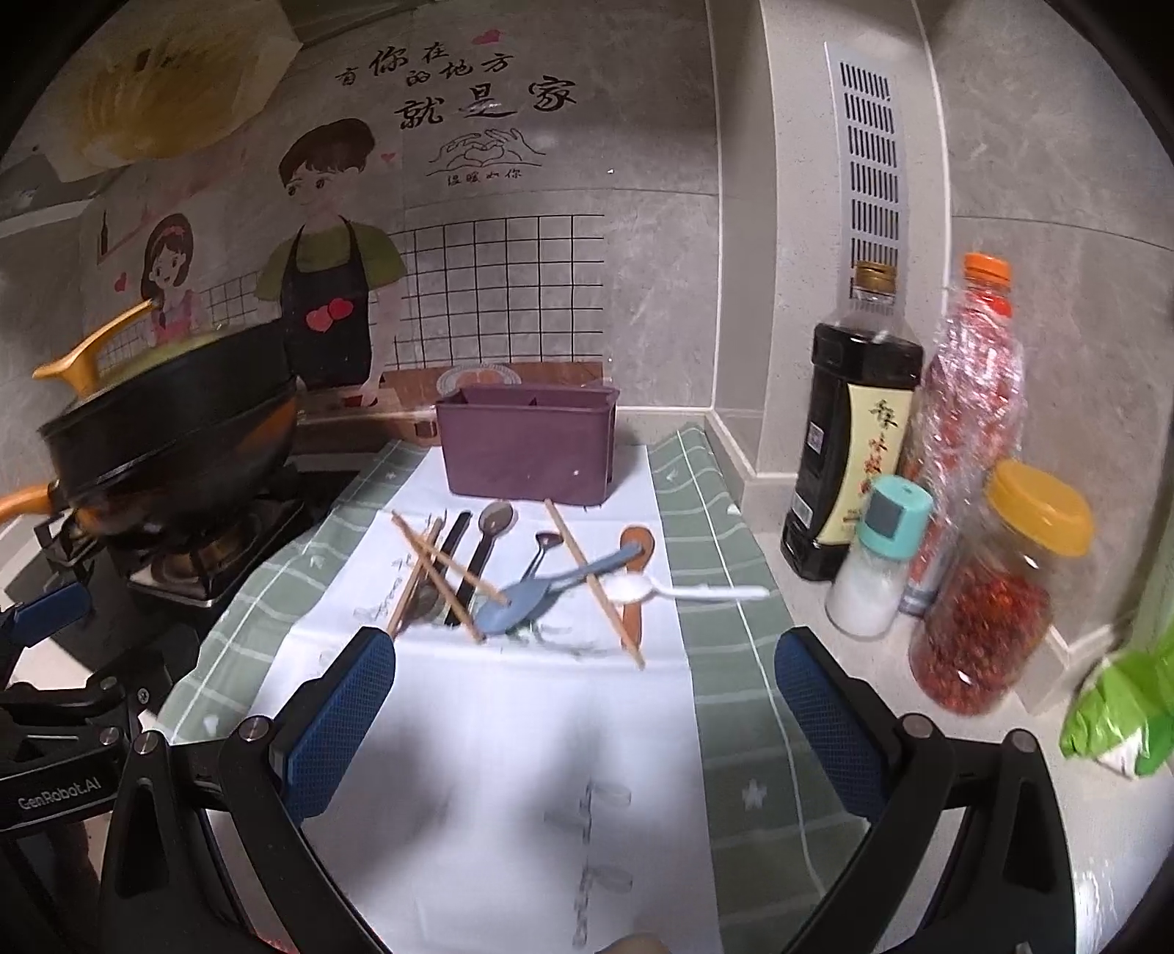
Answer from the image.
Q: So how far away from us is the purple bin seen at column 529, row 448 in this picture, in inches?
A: The depth is 18.0 in.
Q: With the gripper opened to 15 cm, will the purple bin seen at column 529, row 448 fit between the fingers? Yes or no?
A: No
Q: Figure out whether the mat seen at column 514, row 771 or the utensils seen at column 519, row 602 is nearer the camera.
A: It's the mat.
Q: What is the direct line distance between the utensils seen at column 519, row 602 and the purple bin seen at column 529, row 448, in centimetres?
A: Around 18.4 cm, point to point.
